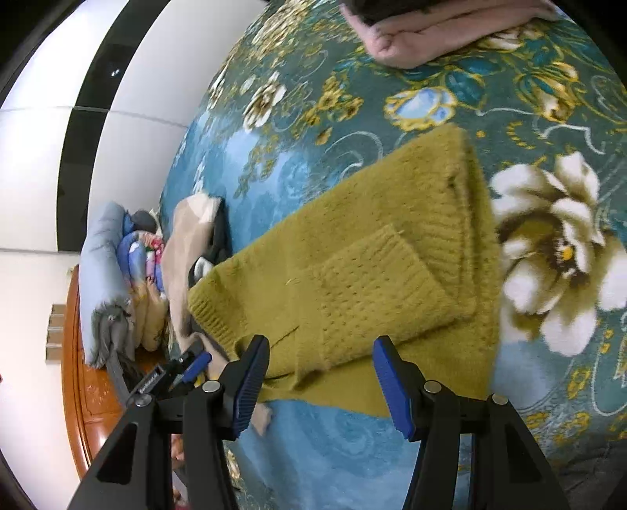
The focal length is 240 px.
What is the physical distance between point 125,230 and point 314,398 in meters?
1.23

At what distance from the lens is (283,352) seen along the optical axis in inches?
11.90

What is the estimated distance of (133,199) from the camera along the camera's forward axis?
4.073 feet

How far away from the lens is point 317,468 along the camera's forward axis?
28.3 cm

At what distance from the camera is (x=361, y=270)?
20.4 cm

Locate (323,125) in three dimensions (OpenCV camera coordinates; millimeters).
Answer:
(8, -216, 298)

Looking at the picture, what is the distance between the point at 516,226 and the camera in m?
0.14

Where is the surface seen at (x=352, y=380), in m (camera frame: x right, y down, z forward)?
(0.037, 0.114, 0.245)

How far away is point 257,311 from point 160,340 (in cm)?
91.4

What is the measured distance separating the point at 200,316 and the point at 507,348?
15.91 inches

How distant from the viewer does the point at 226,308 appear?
0.37m

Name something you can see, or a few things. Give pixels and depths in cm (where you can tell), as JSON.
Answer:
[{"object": "wooden headboard", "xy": [82, 392]}, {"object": "bedspread", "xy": [333, 451], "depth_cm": 26.4}]

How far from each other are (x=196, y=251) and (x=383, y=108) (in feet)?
1.38

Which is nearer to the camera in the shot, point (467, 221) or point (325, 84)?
point (467, 221)

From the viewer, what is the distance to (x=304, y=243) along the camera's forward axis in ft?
0.89

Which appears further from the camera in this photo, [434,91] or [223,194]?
[223,194]

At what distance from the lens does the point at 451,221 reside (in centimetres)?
14.2

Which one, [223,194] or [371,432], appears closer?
[371,432]
